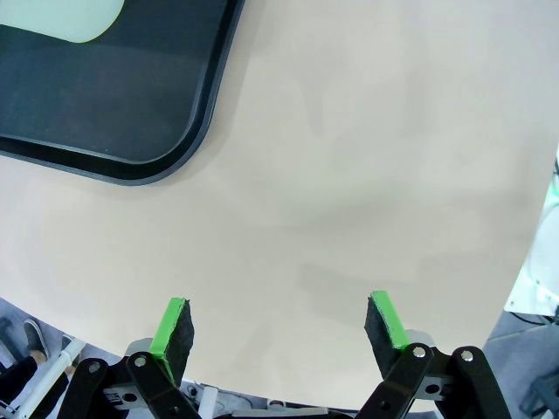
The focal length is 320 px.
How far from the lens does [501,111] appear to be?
0.663 feet

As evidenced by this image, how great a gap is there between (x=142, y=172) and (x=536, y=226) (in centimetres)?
33.6

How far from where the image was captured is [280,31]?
0.629ft

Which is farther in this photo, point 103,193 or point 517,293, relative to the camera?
point 517,293

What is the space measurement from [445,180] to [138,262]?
0.797 feet

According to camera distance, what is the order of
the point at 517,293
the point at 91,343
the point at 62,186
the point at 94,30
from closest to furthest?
the point at 94,30, the point at 62,186, the point at 91,343, the point at 517,293

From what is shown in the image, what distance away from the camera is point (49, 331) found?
1.231 metres

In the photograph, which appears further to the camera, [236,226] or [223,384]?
[223,384]

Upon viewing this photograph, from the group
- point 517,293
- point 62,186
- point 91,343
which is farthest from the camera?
point 517,293

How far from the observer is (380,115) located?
8.06 inches

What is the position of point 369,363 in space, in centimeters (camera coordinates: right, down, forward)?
(8.0, 13.0, 24.9)

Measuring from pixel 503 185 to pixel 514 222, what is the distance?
0.121 feet

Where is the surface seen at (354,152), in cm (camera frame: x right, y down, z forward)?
(5.2, -4.3, 21.0)

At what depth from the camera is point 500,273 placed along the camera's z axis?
23.2 centimetres

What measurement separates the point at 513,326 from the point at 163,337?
5.445 ft

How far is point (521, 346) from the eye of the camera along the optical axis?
47.00 inches

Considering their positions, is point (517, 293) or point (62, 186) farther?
point (517, 293)

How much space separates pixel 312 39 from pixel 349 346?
0.780ft

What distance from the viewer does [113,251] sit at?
8.88 inches

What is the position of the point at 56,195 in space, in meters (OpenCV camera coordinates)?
(-0.183, -0.015, 0.215)

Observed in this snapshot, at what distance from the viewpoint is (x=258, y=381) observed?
25.2cm

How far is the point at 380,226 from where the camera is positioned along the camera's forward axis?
8.73 inches

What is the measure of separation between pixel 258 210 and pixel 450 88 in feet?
0.558
